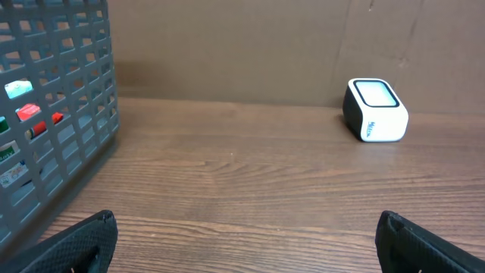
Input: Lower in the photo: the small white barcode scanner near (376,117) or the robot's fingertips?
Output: the robot's fingertips
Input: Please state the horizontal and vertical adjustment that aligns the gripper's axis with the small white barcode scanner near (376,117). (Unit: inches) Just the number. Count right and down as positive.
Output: 9.5, 3.6
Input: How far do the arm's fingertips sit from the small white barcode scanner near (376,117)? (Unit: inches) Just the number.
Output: 17.0
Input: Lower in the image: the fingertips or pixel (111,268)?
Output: pixel (111,268)
